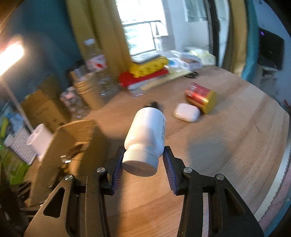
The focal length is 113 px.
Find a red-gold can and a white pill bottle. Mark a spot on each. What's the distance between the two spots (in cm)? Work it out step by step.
Red-gold can: pixel (200, 97), depth ≈ 22.0 cm
White pill bottle: pixel (147, 135), depth ≈ 10.5 cm
Difference across the image ≈ 13.4 cm
Depth difference = 22.0 - 10.5 = 11.5 cm
Straight-line distance = √(difference across the image² + depth difference²) = √(13.4² + 11.5²) = 17.7 cm
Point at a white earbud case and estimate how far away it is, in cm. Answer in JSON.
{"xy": [187, 112], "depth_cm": 23.5}
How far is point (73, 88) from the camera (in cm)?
31.5
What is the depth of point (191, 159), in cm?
17.9
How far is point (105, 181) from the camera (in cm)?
6.9
